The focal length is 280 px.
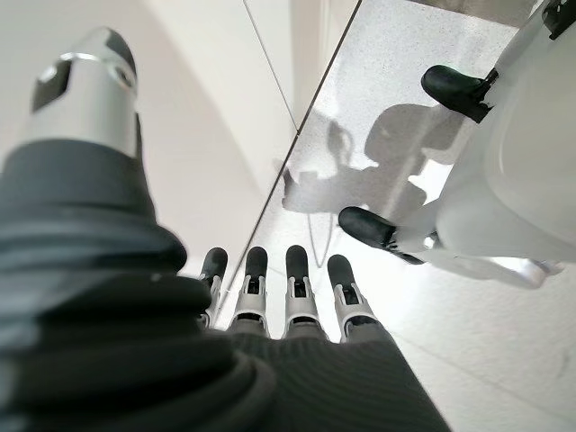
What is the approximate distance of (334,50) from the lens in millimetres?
573

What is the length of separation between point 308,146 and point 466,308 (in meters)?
0.441

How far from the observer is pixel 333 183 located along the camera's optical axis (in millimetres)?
614

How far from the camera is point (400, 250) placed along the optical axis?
51.4 centimetres

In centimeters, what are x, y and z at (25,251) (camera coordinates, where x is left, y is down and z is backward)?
(4.1, 0.9, -4.9)

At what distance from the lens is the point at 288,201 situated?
0.625 m

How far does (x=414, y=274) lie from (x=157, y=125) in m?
0.550

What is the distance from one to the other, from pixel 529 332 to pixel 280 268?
0.465 metres

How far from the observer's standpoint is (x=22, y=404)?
39mm

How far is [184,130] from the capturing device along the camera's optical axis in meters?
0.267

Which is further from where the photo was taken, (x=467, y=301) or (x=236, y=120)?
(x=467, y=301)

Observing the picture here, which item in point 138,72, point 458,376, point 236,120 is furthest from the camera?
point 458,376

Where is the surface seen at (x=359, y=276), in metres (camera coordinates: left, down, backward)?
(-0.188, 0.159, -0.587)

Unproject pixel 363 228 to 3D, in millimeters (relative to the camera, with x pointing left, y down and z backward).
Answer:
(-192, 57, -574)

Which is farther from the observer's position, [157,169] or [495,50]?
[495,50]

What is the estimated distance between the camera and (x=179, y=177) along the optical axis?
289 millimetres

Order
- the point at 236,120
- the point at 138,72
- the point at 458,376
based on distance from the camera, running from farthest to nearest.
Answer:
the point at 458,376 > the point at 236,120 > the point at 138,72

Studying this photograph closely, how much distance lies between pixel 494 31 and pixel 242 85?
596 mm

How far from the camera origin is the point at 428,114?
59.6 centimetres

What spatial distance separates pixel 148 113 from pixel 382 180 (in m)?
0.503

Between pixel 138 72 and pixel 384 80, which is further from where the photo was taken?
pixel 384 80

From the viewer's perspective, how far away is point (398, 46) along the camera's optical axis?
0.622m

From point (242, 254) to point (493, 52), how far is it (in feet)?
2.133
